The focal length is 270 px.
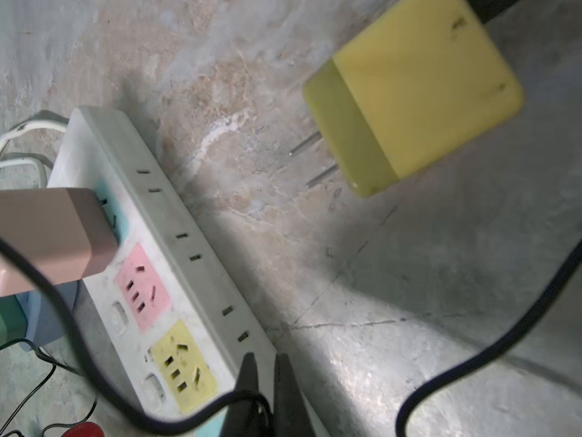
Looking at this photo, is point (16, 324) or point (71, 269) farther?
point (16, 324)

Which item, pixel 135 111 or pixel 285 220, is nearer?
pixel 285 220

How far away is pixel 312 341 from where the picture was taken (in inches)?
5.03

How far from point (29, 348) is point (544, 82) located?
42.4 cm

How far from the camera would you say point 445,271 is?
0.103 meters

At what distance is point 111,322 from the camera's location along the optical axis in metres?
0.144

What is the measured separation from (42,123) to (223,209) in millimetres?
193

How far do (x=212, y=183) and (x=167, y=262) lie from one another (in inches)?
1.74

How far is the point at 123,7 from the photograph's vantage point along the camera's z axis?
158 mm

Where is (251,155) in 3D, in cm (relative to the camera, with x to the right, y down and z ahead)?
(-2.0, -2.8, 13.1)

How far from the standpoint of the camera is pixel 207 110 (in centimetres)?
13.8

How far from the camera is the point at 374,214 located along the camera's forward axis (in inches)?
4.35

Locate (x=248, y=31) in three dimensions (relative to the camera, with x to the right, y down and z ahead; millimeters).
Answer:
(-20, -81, 124)

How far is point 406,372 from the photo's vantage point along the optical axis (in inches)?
4.42

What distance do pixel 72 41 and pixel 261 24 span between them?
0.554 ft

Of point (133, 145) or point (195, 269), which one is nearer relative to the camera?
point (195, 269)

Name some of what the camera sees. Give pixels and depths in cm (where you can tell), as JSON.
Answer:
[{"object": "thin black cable", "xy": [75, 339]}, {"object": "yellow plug", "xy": [415, 86], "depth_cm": 7.5}]

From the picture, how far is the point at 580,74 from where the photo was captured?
3.32 inches
